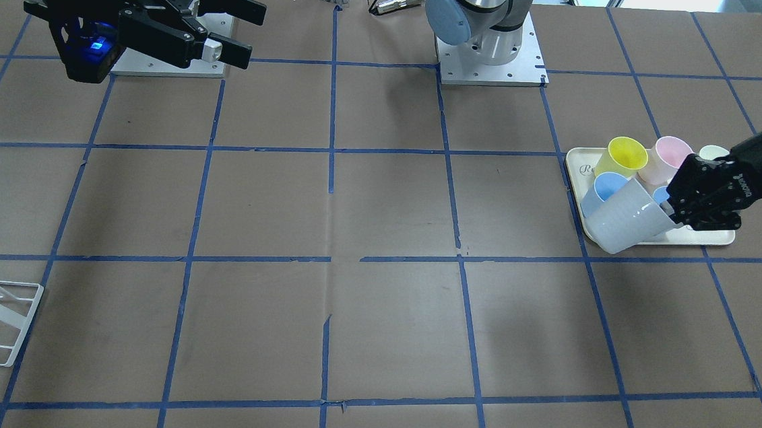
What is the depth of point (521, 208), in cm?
92.2
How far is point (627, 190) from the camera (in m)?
0.585
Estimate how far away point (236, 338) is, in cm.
77.4
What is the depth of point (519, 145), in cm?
99.7
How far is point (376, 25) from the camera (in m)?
1.150
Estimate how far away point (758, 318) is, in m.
0.831
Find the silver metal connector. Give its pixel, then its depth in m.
(403, 0), 1.172 m
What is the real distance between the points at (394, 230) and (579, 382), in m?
0.397
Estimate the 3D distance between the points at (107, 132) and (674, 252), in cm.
114.5
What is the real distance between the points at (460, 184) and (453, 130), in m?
0.135
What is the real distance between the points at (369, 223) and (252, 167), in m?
0.264
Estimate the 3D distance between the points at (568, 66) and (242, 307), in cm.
90.5
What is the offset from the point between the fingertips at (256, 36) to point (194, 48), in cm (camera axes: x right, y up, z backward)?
-3.7, -3.1, 6.4
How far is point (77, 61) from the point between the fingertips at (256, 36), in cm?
16.7
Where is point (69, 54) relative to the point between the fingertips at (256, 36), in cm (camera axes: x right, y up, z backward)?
-17.0, -2.4, 1.9
